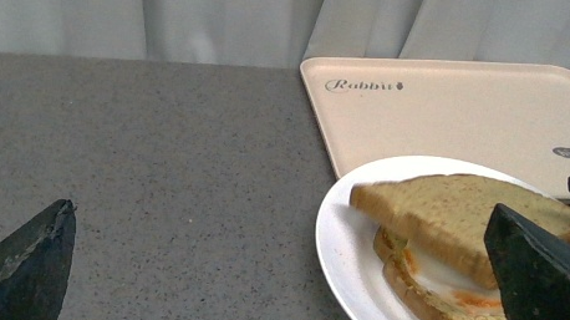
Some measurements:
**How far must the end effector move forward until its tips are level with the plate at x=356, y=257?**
191 mm.

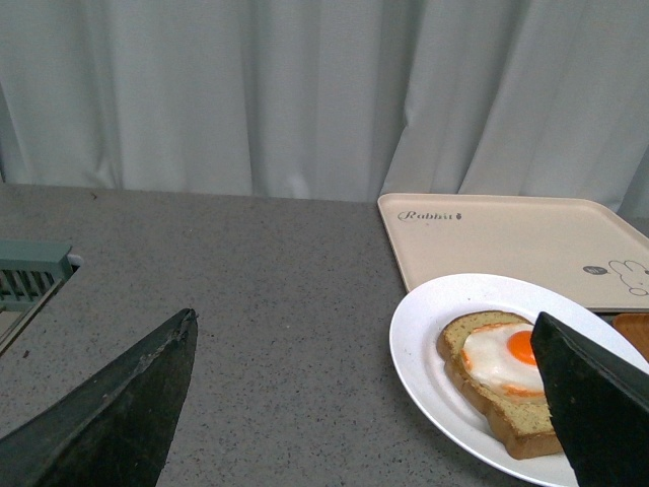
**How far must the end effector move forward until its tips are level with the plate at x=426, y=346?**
205 mm.

